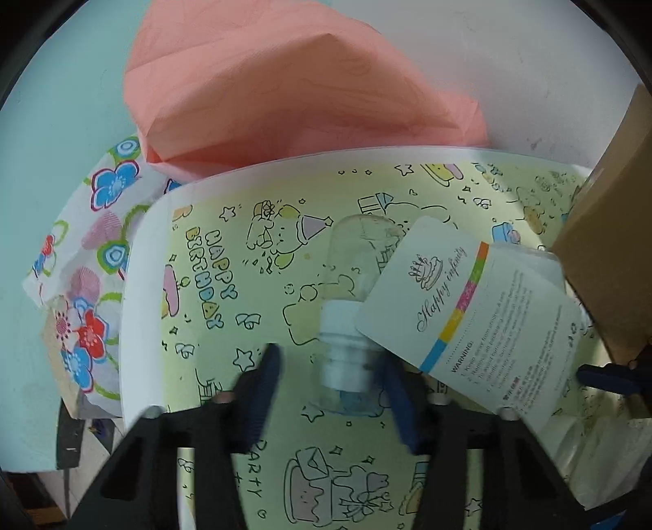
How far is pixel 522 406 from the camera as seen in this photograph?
0.07 meters

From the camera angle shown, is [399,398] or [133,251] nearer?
[399,398]

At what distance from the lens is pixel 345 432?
4.28 inches

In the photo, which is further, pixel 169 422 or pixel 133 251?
pixel 133 251

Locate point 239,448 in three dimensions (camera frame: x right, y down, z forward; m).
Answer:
(-0.026, 0.053, 0.061)

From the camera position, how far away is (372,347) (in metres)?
0.10

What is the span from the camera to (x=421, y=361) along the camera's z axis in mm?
91

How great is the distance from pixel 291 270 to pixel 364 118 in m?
0.11

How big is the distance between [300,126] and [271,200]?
58 mm

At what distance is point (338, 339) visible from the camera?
103 mm

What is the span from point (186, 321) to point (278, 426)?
0.08 meters

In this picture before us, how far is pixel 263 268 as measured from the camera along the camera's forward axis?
0.460 feet

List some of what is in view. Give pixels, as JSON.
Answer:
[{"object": "clear plastic bottle", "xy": [351, 293]}, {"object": "white card", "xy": [481, 309]}]

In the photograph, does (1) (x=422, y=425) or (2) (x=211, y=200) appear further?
(2) (x=211, y=200)

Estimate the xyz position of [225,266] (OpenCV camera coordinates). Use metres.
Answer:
(-0.060, -0.007, 0.143)

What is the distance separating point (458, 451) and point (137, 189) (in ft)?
1.03

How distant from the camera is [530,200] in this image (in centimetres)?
14.6

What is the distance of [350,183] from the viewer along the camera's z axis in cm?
15.5
